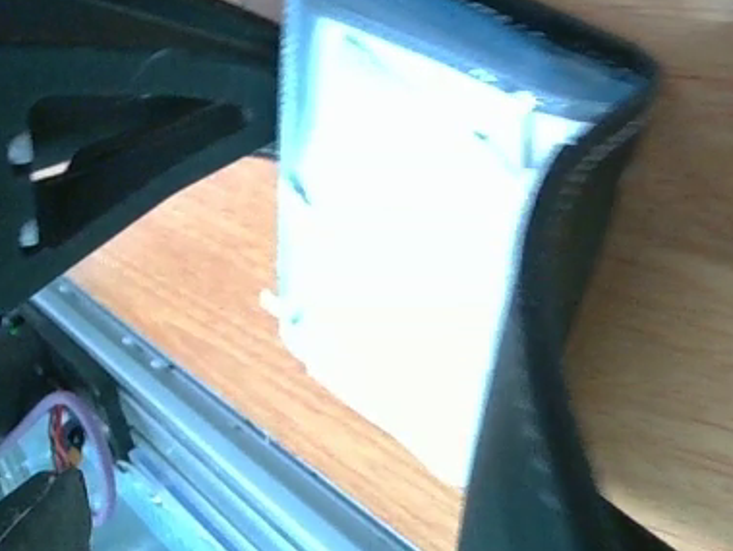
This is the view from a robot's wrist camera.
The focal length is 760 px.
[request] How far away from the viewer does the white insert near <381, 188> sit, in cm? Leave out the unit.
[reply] 13.8
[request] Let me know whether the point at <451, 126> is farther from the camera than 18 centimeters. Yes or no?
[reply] No
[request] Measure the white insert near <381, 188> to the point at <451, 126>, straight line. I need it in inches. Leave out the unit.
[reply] 0.9
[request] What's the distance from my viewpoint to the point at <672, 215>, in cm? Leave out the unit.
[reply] 12.0
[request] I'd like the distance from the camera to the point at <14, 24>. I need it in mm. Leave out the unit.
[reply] 108
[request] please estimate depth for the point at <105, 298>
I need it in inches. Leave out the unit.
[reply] 14.0
